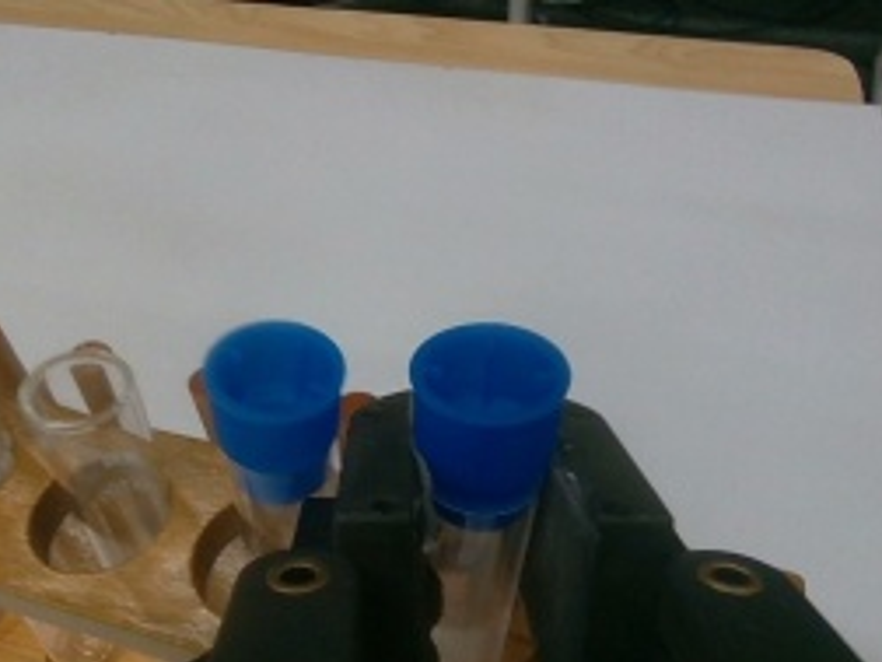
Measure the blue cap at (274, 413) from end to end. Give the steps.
Actual span ≈ 1.9 cm
Edge pixels: (274, 323), (274, 502)
Apparent span = 502 - 323 = 179 px
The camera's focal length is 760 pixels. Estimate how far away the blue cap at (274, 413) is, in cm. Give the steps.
Distance from the camera = focal length × actual span / apparent span = 760 × 1.9 / 179 = 8.1 cm
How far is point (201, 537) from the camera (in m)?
0.112
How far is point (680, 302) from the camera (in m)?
0.264
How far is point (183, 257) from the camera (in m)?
0.298
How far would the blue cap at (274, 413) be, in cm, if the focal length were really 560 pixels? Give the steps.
Distance from the camera = focal length × actual span / apparent span = 560 × 1.9 / 179 = 5.9 cm
